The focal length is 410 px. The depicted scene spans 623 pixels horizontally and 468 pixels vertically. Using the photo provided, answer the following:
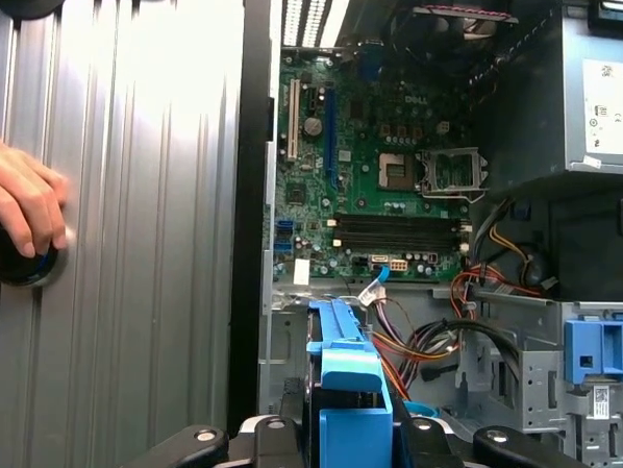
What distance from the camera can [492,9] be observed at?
1.077ft

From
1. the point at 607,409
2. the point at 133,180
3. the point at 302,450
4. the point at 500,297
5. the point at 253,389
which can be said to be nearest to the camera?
the point at 302,450

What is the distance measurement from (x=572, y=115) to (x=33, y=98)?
518mm

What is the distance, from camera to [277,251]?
0.430m

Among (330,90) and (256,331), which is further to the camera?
(330,90)

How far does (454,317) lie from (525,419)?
0.537ft

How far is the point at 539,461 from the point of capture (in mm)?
93

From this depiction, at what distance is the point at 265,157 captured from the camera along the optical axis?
0.280 metres

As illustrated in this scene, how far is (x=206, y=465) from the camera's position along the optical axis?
9.6 centimetres

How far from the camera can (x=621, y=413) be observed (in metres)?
0.313

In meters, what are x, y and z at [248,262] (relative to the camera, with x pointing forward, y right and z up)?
(0.274, -0.042, -0.019)

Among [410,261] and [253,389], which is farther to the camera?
[410,261]

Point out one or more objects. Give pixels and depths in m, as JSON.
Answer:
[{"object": "disk", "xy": [346, 380], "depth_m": 0.117}]

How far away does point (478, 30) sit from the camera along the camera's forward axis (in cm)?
35.2

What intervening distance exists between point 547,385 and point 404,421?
0.251 meters

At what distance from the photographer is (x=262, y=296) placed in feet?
0.911

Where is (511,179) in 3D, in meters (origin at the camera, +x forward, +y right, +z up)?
(0.399, 0.195, 0.053)

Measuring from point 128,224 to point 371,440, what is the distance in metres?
0.390
